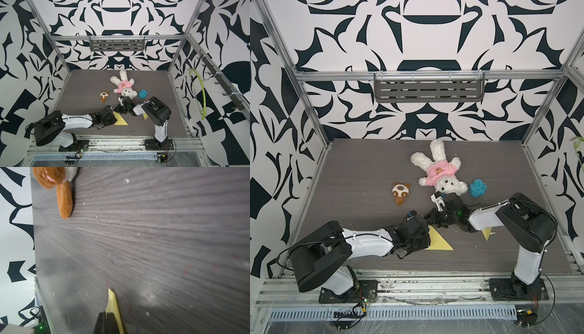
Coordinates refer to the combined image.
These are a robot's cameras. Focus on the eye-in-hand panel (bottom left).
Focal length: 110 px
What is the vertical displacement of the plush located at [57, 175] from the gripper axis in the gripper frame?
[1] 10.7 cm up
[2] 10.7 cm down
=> 1
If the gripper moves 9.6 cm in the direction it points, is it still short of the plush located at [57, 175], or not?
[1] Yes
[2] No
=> 2
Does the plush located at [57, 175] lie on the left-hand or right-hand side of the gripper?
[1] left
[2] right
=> 1
